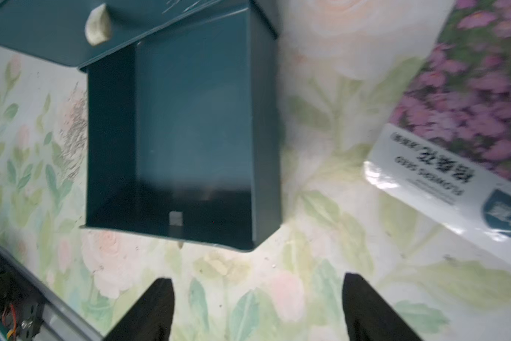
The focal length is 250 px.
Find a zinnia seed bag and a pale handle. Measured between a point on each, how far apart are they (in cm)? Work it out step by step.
Zinnia seed bag: at (487, 152), depth ≈ 16.1 cm
Pale handle: at (97, 28), depth ≈ 16.2 cm
Offset across the image ≈ 26.2 cm
Depth offset = 16.2 - 16.1 = 0.1 cm
Straight-line distance = √(offset across the image² + depth offset²) = √(26.2² + 0.1²) = 26.2 cm
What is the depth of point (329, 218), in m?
0.208
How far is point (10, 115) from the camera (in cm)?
46.0
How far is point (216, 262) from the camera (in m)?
0.250
